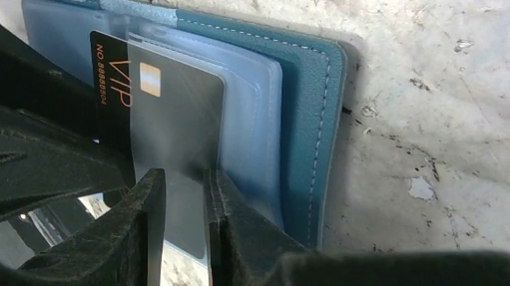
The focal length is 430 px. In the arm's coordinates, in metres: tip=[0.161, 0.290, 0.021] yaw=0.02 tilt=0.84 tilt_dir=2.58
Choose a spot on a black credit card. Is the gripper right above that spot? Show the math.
Black credit card: pixel (158, 96)
Where the gripper would land: (196, 171)
Error right in the image: about -0.014 m
Error up in the image: about 0.025 m
Image right, in the arm's axes = (cos(yaw), sin(yaw)) = (cos(0.02), sin(0.02)) = (1.000, 0.020)
Image up, in the arm's axes = (-sin(yaw), cos(yaw)) = (-0.020, 1.000)
Move = error right * image right + error up * image up = -0.014 * (1.000, 0.020) + 0.025 * (-0.020, 1.000) = (-0.015, 0.025) m
New position = tip + move = (0.161, 0.290) + (-0.015, 0.025) = (0.146, 0.315) m
Length of the move = sqrt((-0.015)^2 + 0.025^2) = 0.029 m
Lined up (within 0.02 m)? 0.029 >= 0.02, so no
